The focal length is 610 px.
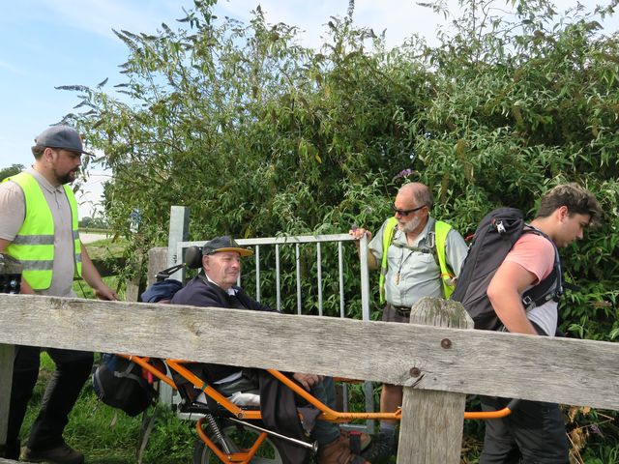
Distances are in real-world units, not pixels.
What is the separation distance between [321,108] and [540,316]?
3163 millimetres

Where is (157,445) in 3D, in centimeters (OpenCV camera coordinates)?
(-112, 157, 448)

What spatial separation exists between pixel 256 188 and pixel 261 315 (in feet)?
10.6

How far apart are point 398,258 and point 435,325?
220cm

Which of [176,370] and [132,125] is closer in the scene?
[176,370]

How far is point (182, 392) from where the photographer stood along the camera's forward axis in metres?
3.48

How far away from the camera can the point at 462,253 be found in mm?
4102

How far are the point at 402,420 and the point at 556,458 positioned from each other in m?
1.19

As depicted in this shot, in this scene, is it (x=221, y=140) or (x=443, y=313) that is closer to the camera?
(x=443, y=313)

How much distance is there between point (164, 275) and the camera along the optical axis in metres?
4.24

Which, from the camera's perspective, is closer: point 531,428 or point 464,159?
point 531,428

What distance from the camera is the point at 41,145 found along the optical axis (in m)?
3.87

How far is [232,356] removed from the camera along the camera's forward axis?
227cm

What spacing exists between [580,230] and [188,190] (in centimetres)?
371

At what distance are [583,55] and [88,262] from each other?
4.21 metres

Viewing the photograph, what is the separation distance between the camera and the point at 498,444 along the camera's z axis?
3059mm

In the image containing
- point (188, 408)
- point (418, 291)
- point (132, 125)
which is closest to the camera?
point (188, 408)

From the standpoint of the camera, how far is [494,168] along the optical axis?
461cm

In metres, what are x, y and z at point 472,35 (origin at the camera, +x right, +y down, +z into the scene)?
(1.47, -1.77, 5.47)

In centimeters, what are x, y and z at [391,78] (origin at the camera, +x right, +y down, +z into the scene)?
(74, -138, 549)

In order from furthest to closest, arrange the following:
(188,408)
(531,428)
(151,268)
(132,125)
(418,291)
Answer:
1. (132,125)
2. (151,268)
3. (418,291)
4. (188,408)
5. (531,428)

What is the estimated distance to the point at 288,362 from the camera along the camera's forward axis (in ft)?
7.22

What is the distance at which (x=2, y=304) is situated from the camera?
2.68m
